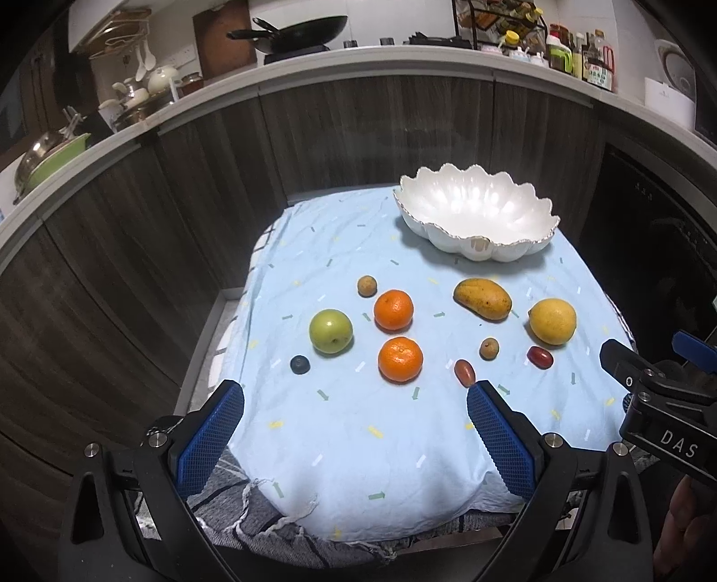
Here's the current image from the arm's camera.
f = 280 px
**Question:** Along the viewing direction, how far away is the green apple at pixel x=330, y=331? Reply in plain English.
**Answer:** The camera depth at the green apple at pixel x=330, y=331 is 285 mm.

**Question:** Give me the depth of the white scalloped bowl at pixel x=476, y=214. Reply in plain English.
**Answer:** From the lens, the white scalloped bowl at pixel x=476, y=214 is about 474 mm away.

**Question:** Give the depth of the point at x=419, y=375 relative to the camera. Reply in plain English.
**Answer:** Looking through the camera, the point at x=419, y=375 is about 276 mm away.

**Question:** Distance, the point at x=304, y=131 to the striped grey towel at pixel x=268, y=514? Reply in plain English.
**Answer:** The segment joining the point at x=304, y=131 and the striped grey towel at pixel x=268, y=514 has a length of 750 mm.

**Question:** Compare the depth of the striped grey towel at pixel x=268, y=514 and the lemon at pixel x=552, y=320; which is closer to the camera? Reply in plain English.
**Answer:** Checking the striped grey towel at pixel x=268, y=514 against the lemon at pixel x=552, y=320, the one with less depth is the striped grey towel.

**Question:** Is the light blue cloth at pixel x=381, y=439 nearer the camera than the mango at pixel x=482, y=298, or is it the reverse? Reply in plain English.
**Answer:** In the comparison between the light blue cloth at pixel x=381, y=439 and the mango at pixel x=482, y=298, the closer to the camera is the light blue cloth.

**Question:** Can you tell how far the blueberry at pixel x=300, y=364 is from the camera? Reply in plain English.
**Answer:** The camera is separated from the blueberry at pixel x=300, y=364 by 292 mm.

